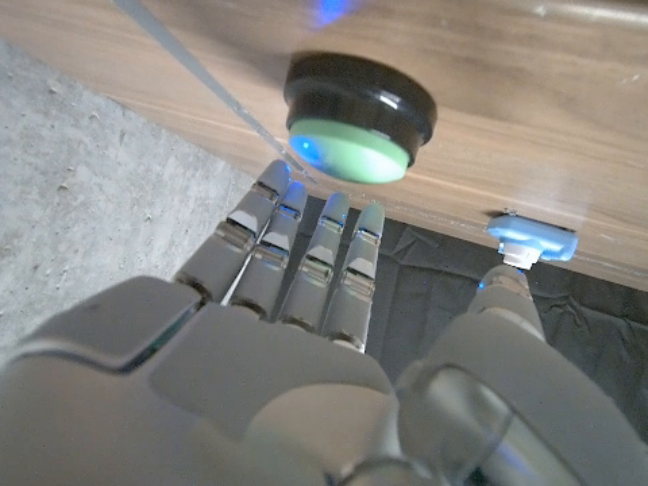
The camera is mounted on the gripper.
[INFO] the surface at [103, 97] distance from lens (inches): 14
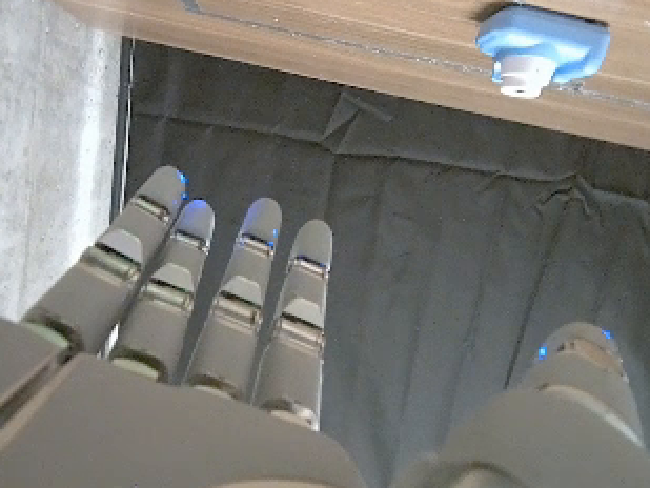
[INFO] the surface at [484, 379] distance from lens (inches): 36
